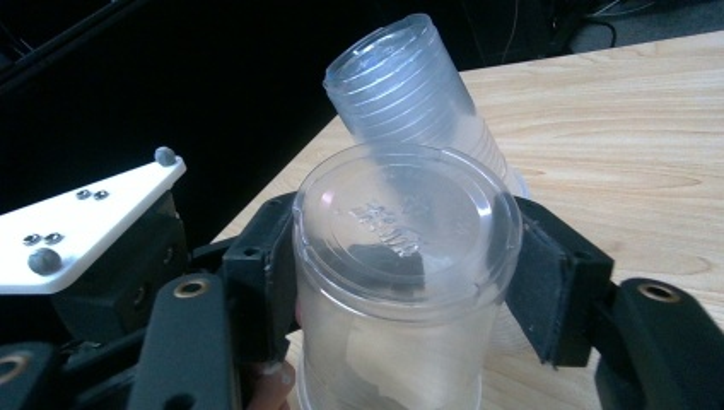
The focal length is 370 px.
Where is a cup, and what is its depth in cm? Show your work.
Location: (408, 233)
Edge pixels: (297, 276), (509, 276)
Size in the image = 509 − 297 = 212 px
Actual size ≈ 4.9 cm
Distance = focal length × actual size / size in the image = 370 × 4.9 / 212 = 8.6 cm
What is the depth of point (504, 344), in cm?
21.6
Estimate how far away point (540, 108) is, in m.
0.376
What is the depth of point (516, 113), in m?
0.391
